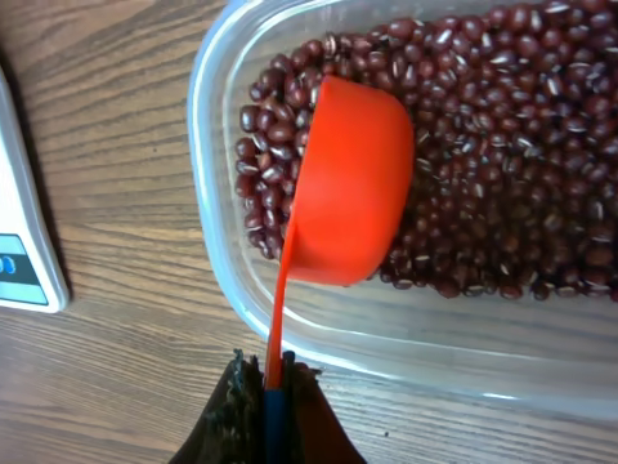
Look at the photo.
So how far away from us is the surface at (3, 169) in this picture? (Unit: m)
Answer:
0.244
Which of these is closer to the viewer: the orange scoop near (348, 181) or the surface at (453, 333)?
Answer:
orange scoop near (348, 181)
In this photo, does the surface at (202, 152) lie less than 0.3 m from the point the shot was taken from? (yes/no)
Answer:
Yes
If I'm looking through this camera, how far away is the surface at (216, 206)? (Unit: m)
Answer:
0.132
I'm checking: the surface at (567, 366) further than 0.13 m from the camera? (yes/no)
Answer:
Yes
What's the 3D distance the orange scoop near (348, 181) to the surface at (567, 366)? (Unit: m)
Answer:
0.140
